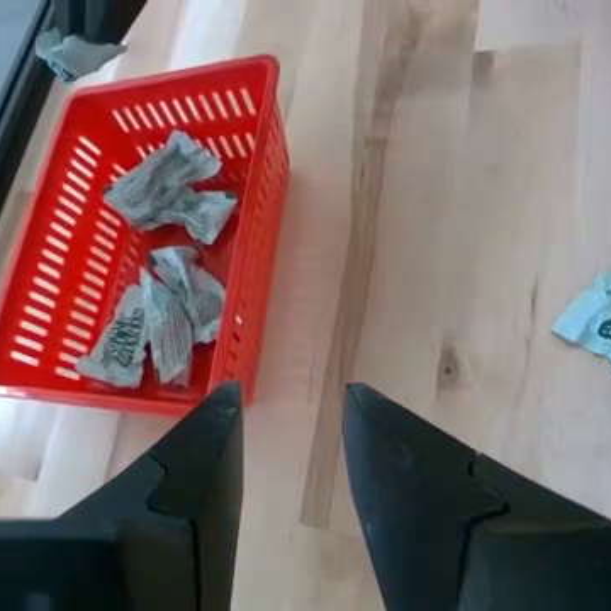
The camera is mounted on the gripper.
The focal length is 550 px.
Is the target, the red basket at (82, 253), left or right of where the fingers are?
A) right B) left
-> B
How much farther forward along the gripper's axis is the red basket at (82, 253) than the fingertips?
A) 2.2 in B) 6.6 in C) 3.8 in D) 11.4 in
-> B
